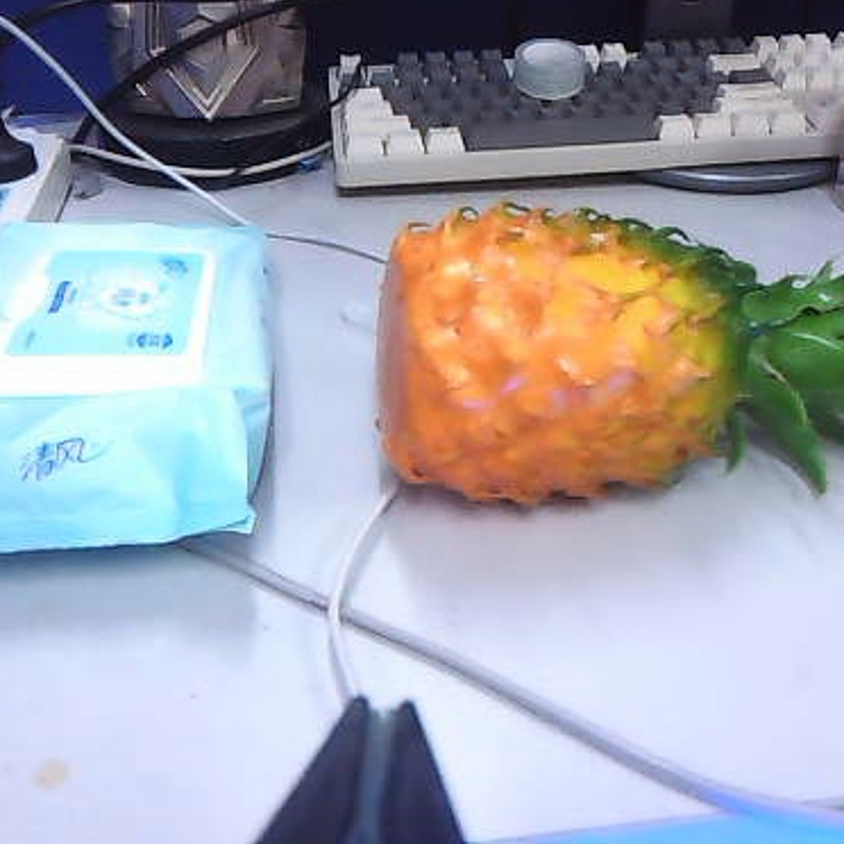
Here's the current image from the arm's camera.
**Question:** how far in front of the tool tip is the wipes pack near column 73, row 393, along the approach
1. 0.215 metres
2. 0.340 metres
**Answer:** 1.

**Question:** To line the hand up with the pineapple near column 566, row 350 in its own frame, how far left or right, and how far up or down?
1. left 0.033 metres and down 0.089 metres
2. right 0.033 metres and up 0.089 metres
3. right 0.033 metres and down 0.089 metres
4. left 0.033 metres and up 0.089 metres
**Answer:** 3.

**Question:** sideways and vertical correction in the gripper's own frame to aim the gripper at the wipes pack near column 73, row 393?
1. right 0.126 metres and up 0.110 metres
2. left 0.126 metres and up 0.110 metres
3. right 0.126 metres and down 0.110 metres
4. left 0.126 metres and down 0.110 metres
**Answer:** 4.

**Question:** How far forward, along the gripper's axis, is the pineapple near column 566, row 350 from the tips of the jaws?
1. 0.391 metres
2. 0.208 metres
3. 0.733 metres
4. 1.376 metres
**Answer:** 2.

